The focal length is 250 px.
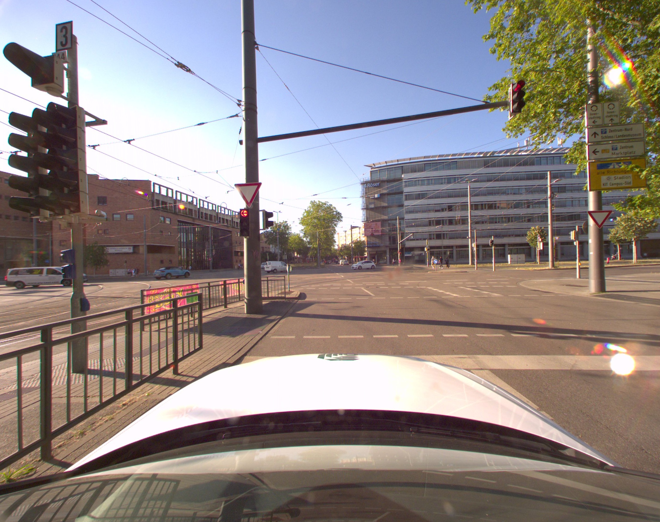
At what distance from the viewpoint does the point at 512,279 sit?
17021mm

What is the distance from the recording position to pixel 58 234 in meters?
50.7

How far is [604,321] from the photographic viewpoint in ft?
19.6

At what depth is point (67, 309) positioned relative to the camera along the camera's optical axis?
32.8 feet

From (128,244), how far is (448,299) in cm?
6481

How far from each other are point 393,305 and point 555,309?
471cm

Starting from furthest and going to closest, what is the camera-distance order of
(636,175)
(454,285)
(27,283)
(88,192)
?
(27,283) > (454,285) > (636,175) > (88,192)

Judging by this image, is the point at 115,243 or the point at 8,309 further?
the point at 115,243

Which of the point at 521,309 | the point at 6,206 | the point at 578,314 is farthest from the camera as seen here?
the point at 6,206

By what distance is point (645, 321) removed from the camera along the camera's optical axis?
233 inches

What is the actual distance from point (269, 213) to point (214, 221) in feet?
254

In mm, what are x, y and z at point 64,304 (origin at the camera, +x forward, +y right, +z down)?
(11055, -12115, 2005)

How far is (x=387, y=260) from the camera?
205 ft

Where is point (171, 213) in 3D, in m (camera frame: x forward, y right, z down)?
(59.63, -39.32, -11.00)

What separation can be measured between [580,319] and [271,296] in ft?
31.2

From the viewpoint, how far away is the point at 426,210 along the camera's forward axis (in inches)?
2326

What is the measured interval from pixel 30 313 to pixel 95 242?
169 ft

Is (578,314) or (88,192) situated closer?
(88,192)

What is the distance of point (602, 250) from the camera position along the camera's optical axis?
57.9 metres

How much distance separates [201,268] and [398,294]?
67222 mm

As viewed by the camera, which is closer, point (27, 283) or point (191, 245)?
point (27, 283)

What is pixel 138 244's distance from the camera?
52.8 metres

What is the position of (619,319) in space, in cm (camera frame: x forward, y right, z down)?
(612, 706, 146)
